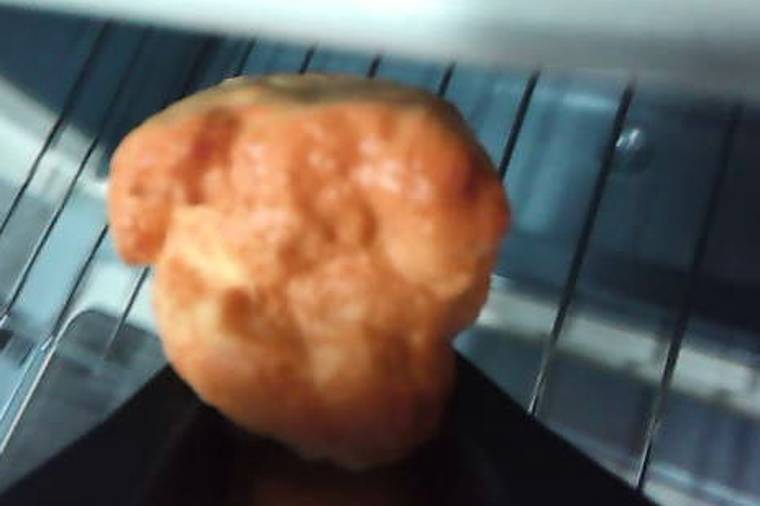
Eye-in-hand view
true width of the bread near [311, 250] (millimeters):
45
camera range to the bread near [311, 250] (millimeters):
79
